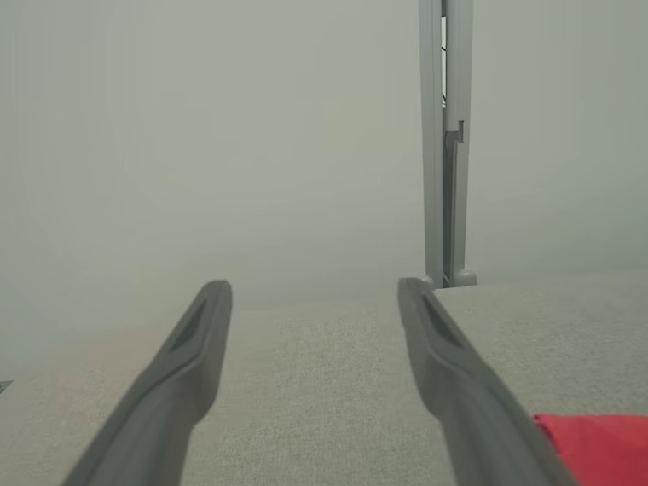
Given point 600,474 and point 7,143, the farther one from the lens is point 7,143.
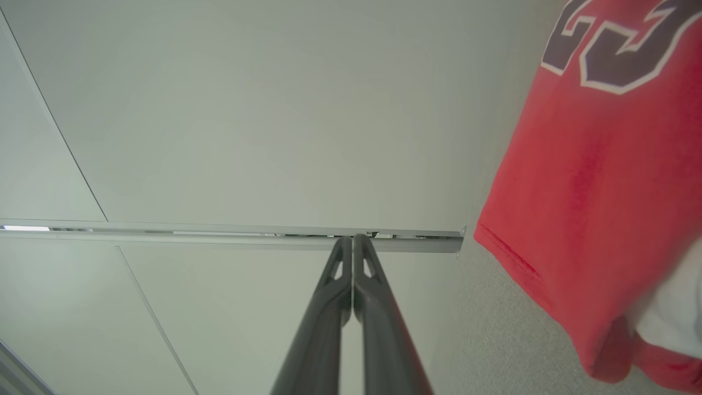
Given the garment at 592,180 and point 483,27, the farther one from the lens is point 483,27.
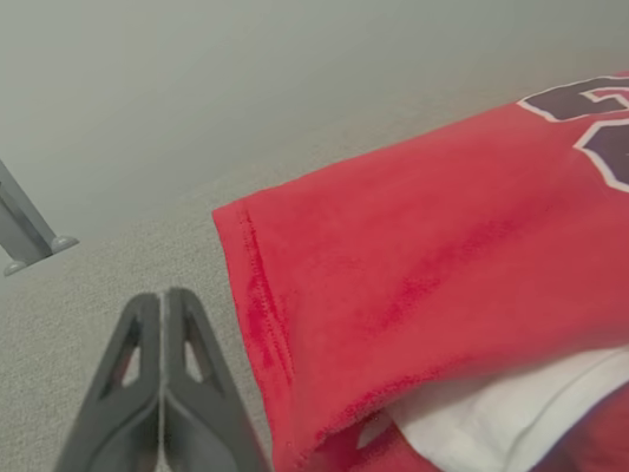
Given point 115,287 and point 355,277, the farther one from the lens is point 115,287.
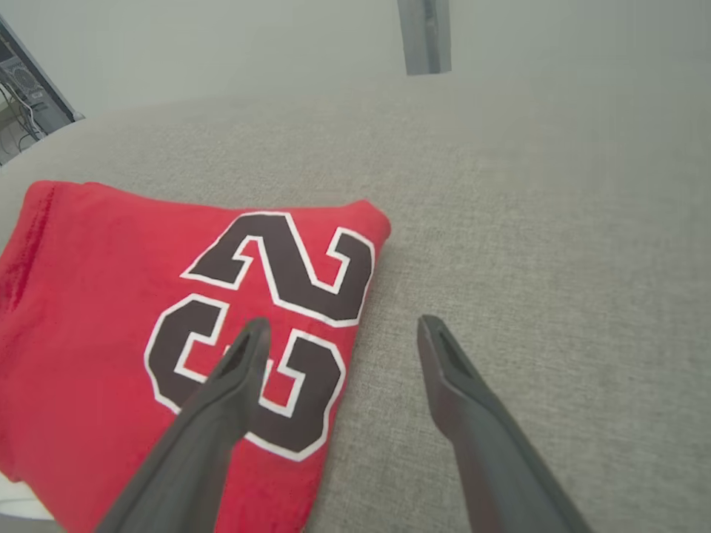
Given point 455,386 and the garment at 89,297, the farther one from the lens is the garment at 89,297.
